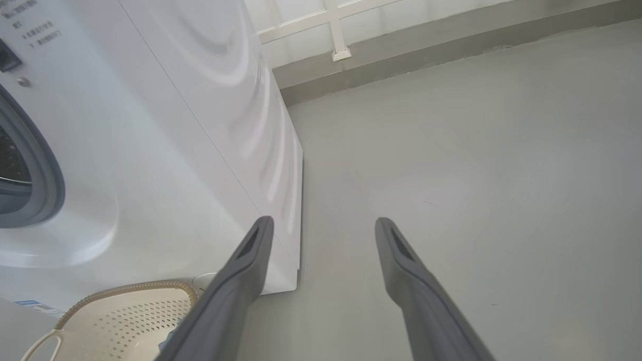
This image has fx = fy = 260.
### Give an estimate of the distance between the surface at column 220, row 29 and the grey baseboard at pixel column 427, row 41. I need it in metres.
roughly 0.867 m

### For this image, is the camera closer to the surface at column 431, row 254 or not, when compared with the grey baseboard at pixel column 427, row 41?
yep

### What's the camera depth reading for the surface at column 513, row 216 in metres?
roughly 0.462 m

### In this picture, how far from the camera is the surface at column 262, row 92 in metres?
roughly 0.532 m

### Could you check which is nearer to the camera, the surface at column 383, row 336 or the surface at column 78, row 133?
the surface at column 78, row 133

